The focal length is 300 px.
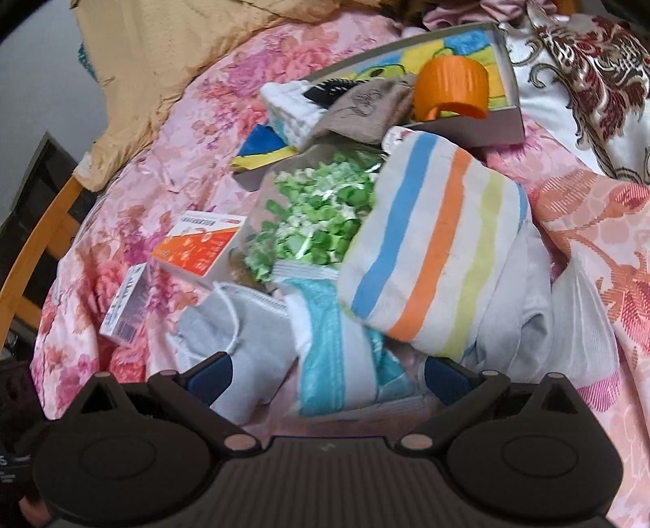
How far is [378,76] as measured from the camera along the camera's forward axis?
0.360 meters

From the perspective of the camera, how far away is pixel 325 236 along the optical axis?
0.205 m

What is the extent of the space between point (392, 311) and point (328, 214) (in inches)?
4.08

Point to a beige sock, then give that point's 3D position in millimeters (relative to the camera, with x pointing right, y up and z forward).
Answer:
[365,109], at (28, 133, 205)

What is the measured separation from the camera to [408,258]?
0.145m

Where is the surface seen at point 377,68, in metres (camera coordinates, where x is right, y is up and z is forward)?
(0.072, 0.324, 0.369)

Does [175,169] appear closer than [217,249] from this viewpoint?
No

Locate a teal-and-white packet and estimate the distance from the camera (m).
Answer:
(337,353), 0.138 m

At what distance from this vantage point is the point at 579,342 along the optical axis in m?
0.097

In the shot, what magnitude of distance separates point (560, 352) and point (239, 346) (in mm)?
177

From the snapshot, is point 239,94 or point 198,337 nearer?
point 198,337

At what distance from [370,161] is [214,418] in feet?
0.613

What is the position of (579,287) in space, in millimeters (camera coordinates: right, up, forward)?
(112, -2, 101)

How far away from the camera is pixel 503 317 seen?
12.0 cm

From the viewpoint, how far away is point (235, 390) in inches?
6.80

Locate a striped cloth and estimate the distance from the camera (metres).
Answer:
(430,247), 0.143 metres

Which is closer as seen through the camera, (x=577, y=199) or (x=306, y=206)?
(x=577, y=199)

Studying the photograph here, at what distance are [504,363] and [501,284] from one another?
0.122 feet

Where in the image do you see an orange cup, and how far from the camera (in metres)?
(453, 87), 0.157 metres

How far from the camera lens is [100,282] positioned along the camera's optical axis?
0.354 metres

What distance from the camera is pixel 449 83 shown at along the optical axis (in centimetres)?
15.7

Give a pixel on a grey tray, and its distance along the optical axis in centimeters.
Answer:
(503,126), 17.4 centimeters
